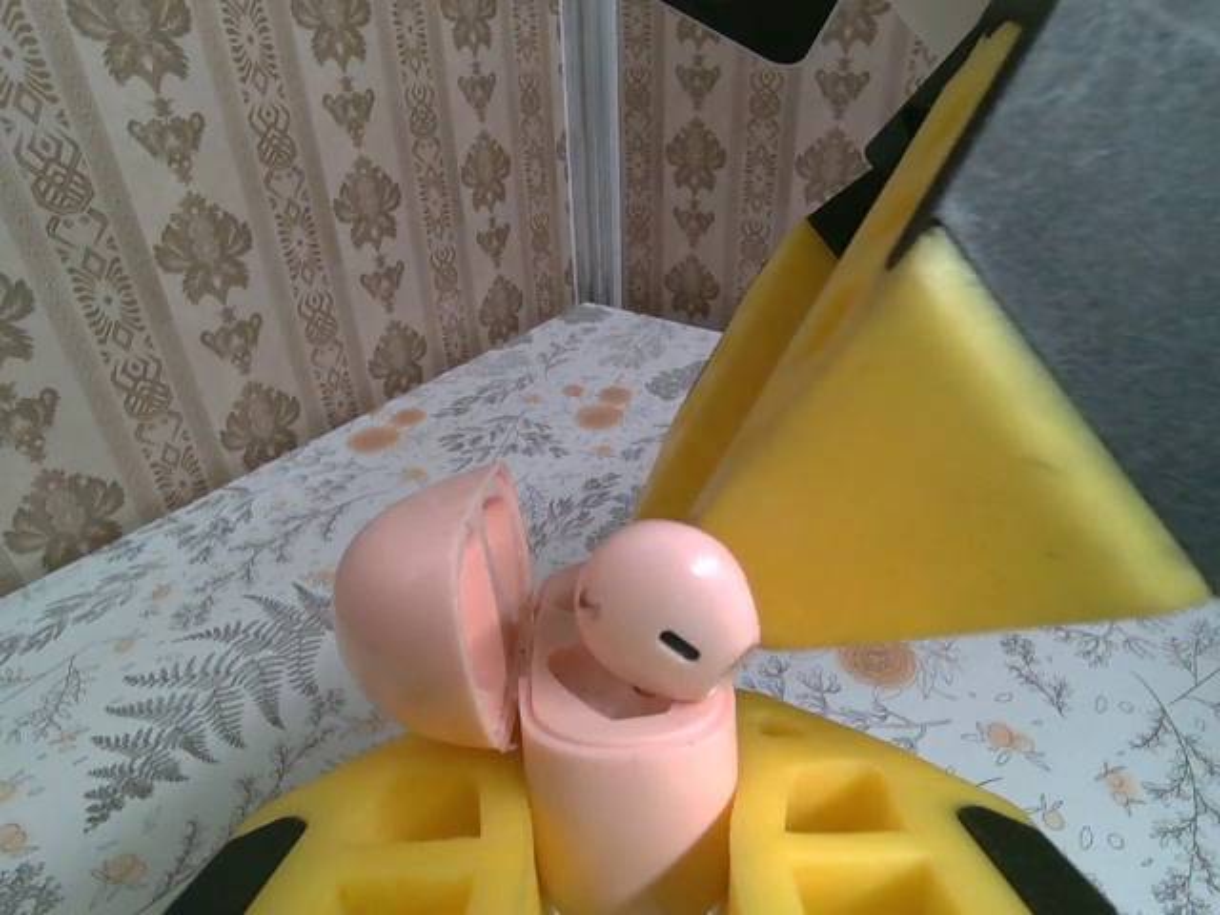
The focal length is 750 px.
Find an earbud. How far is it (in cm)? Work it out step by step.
Pixel: (666, 610)
Edges: (612, 673), (722, 543)
Apparent size = √((722 - 612)² + (673 - 543)²) = 170 px
True size ≈ 1.5 cm
Depth = focal length × true size / apparent size = 750 × 1.5 / 170 = 6.6 cm
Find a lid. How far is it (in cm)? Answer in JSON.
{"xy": [429, 610], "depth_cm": 6.0}
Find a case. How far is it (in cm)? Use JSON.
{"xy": [620, 772], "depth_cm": 6.0}
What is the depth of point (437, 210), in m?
0.663
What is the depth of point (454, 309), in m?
0.714
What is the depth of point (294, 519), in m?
0.503
